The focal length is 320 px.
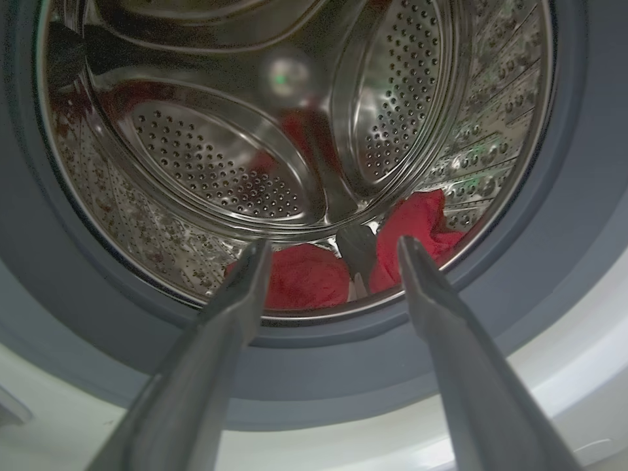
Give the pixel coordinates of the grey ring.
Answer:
[317, 366]

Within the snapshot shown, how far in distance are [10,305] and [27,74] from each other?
0.329ft

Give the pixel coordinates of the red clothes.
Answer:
[310,278]

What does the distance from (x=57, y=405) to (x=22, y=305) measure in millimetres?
74

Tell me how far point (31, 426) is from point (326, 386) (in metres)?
0.169

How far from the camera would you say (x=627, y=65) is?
5.38 inches

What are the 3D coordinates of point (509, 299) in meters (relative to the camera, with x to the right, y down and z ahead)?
(0.134, 0.045, 0.209)

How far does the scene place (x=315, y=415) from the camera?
0.704ft

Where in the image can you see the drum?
(212, 157)

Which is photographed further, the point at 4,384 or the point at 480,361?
the point at 4,384

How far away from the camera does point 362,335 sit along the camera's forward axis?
263 mm

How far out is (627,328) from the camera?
0.211 m

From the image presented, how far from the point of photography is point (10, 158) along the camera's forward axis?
13.4 centimetres

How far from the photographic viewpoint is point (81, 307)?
0.529 ft

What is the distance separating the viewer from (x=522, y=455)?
0.158 feet

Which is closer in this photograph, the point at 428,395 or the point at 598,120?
the point at 598,120

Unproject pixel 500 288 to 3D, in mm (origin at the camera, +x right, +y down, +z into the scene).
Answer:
(134, 39, 219)

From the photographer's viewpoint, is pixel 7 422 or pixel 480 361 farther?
pixel 7 422

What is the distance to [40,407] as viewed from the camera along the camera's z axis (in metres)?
0.177

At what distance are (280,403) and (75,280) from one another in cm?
13.2
